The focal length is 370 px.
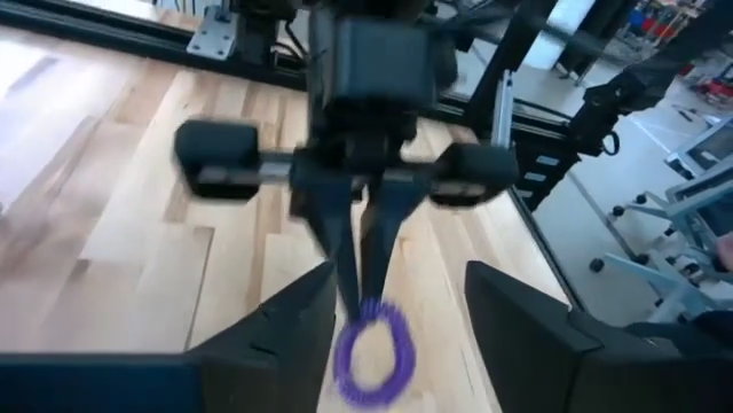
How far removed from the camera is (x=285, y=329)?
0.214ft

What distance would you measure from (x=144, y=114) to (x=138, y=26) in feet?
0.61

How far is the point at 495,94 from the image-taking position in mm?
577

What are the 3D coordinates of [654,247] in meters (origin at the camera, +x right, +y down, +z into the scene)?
(1.577, 0.204, 2.031)

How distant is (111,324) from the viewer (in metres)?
0.24

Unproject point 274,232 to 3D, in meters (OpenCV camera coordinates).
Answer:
(-0.087, 0.020, 0.340)

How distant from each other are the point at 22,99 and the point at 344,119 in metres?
0.38

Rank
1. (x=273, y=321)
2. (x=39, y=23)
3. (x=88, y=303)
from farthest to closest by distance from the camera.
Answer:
(x=39, y=23) → (x=88, y=303) → (x=273, y=321)

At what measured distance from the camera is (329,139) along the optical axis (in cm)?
20.0

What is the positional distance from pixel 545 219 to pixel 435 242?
1.86m

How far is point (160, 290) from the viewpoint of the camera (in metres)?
0.27

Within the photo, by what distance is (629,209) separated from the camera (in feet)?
7.76

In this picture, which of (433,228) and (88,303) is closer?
(88,303)

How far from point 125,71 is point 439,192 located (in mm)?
426

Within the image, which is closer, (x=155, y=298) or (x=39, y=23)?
(x=155, y=298)

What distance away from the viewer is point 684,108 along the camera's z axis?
15.087ft

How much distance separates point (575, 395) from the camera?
0.06 metres
